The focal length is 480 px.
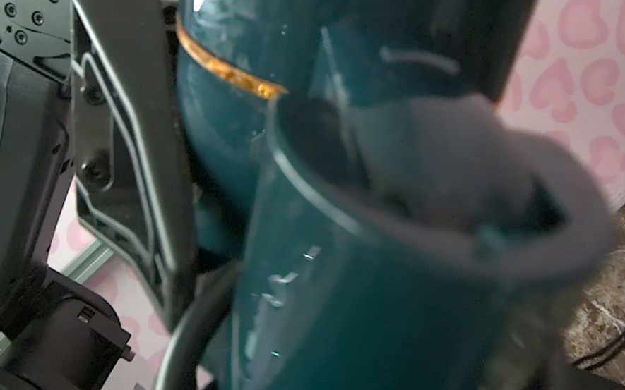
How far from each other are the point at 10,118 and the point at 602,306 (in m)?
0.57

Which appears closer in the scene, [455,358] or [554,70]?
[455,358]

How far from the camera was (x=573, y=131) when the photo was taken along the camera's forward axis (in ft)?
2.19

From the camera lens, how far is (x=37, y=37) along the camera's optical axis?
0.21m

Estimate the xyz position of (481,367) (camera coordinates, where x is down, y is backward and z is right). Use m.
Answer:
(0.018, -0.060, 0.019)

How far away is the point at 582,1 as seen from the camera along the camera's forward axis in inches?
24.34

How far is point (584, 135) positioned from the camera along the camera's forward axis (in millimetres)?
670

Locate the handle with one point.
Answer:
[350, 343]

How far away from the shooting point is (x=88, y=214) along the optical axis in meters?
0.13

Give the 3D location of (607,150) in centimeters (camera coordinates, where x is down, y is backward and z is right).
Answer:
(-6.3, -67.9, 40.7)

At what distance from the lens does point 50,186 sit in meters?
0.28

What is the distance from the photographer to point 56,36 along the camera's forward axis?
0.21 meters

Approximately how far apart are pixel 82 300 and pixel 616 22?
0.70 meters

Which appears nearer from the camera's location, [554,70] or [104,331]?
[104,331]

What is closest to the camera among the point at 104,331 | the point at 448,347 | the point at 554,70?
the point at 448,347

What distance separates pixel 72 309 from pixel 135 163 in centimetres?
29.3

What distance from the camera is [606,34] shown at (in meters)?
0.63

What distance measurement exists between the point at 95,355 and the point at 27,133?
6.85 inches
